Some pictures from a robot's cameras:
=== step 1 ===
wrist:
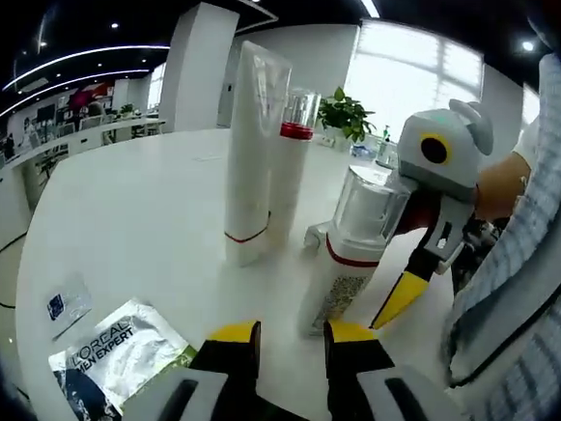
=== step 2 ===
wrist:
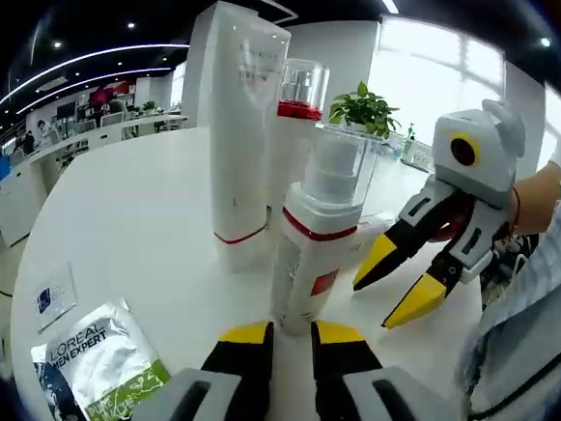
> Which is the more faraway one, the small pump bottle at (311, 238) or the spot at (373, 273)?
The spot at (373, 273)
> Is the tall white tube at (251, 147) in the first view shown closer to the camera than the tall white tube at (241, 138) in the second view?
No
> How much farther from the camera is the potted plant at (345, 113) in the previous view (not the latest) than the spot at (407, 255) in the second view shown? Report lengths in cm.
89.2 centimeters
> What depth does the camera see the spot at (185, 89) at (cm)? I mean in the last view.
225.5 centimeters
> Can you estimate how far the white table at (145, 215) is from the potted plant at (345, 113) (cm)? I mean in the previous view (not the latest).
112.5 centimeters
